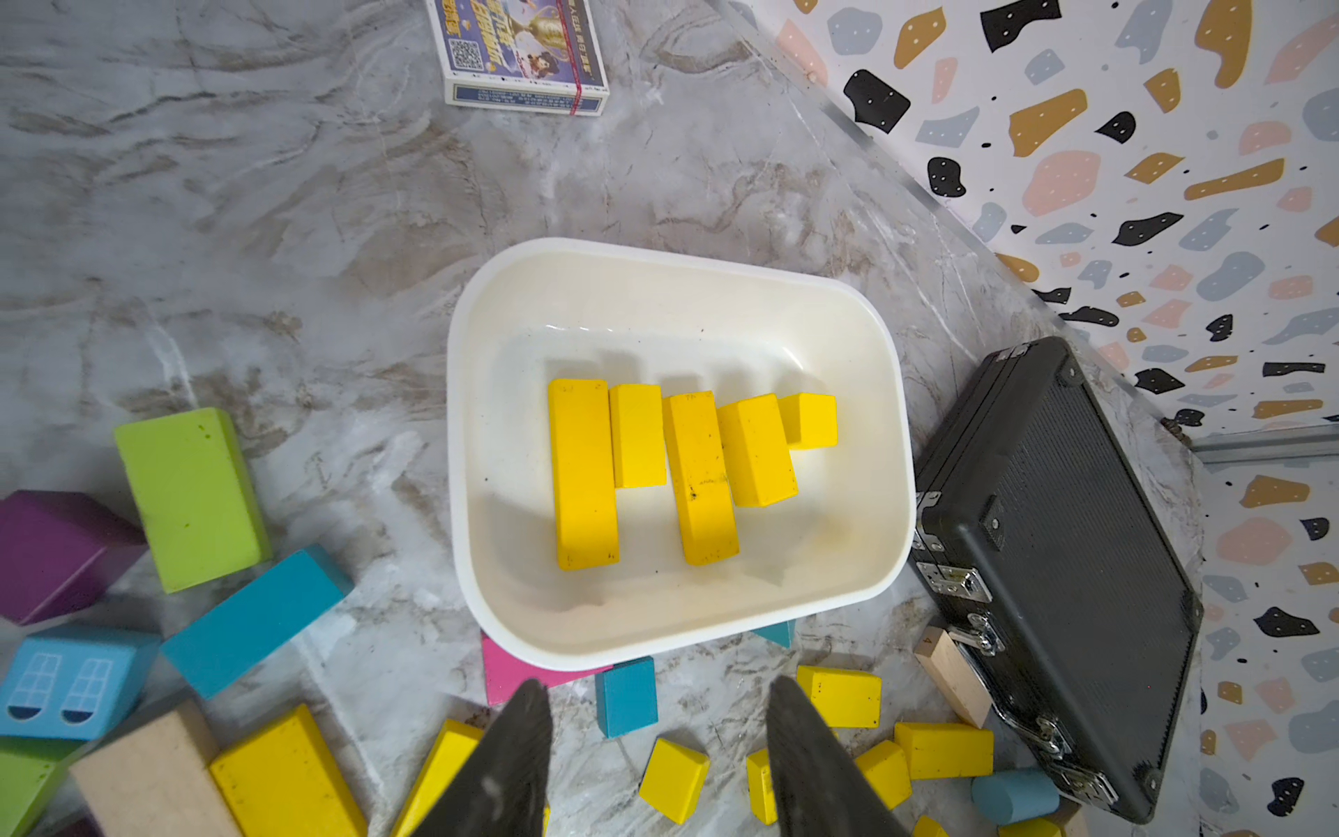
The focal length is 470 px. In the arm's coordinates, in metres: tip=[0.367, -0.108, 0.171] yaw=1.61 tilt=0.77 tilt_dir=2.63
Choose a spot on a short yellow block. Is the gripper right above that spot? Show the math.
Short yellow block: at (676, 768)
Spot straight below the gripper: (526, 598)
Error right in the picture ≈ 0.081 m
Error up in the picture ≈ -0.084 m
Picture right, in the arm's axes = (cos(yaw), sin(yaw)) = (cos(1.61), sin(1.61)) = (-0.039, 0.999)
Picture up, in the arm's axes = (-sin(yaw), cos(yaw)) = (-0.999, -0.039)
Move = error right · picture right + error up · picture up = 0.081 · (-0.039, 0.999) + (-0.084) · (-0.999, -0.039) = (0.081, 0.084) m
Goal = tip + move = (0.367, -0.108) + (0.081, 0.084) = (0.448, -0.024) m
Distance to move = √(0.081² + 0.084²) = 0.117 m
Lined up (within 0.02 m)? 0.117 ≥ 0.02, so no
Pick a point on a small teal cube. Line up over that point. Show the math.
Small teal cube: at (625, 687)
Spot straight below the gripper: (526, 598)
Error right in the picture ≈ 0.050 m
Error up in the picture ≈ -0.043 m
Picture right, in the arm's axes = (cos(yaw), sin(yaw)) = (cos(1.61), sin(1.61)) = (-0.039, 0.999)
Picture up, in the arm's axes = (-sin(yaw), cos(yaw)) = (-0.999, -0.039)
Move = error right · picture right + error up · picture up = 0.050 · (-0.039, 0.999) + (-0.043) · (-0.999, -0.039) = (0.041, 0.052) m
Goal = tip + move = (0.367, -0.108) + (0.041, 0.052) = (0.408, -0.056) m
Distance to move = √(0.041² + 0.052²) = 0.066 m
Lined up to begin with (within 0.02 m)? 0.066 ≥ 0.02, so no
